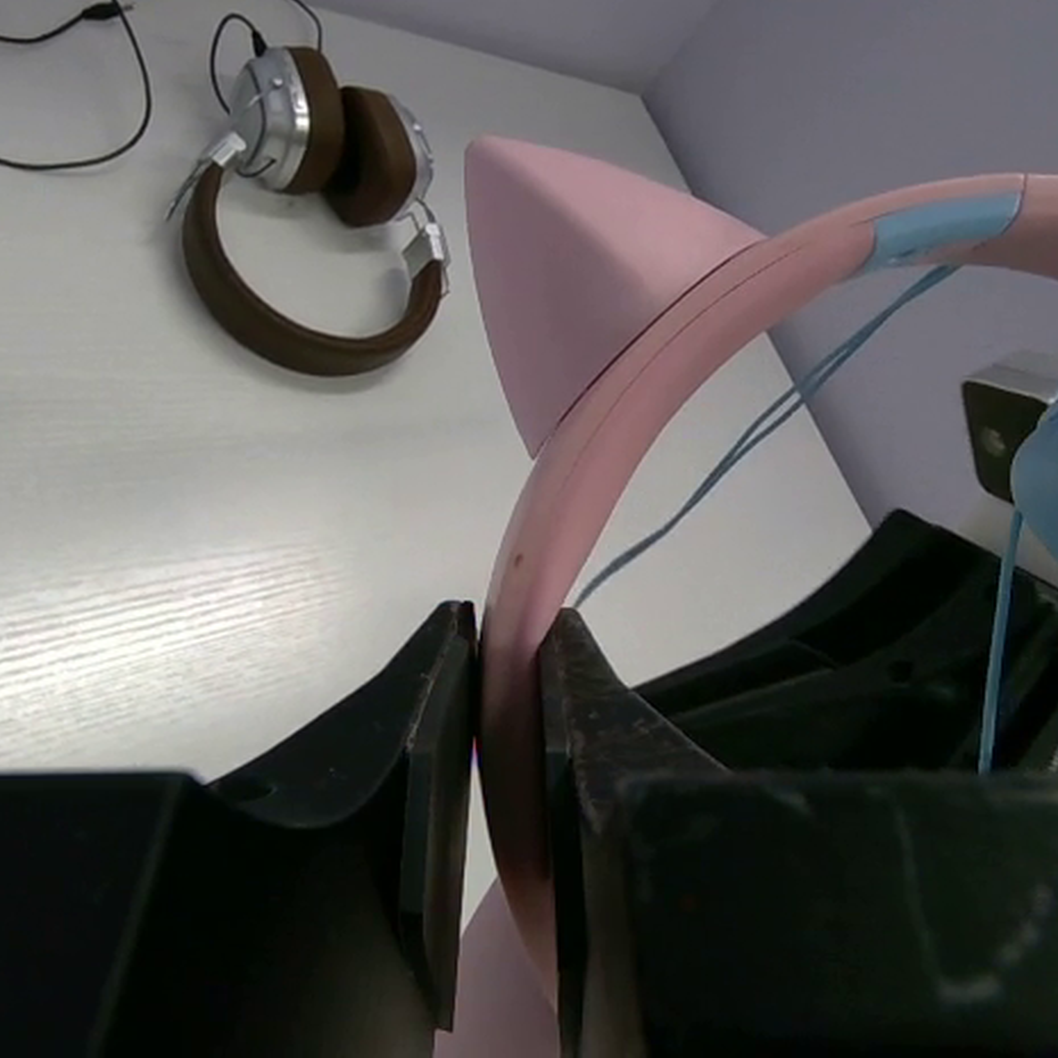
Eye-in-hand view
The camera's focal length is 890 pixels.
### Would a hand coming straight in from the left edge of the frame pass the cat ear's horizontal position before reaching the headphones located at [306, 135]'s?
no

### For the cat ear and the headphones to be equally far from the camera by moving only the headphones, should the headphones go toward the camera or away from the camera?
toward the camera

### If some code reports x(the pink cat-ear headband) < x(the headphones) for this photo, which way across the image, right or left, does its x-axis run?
left

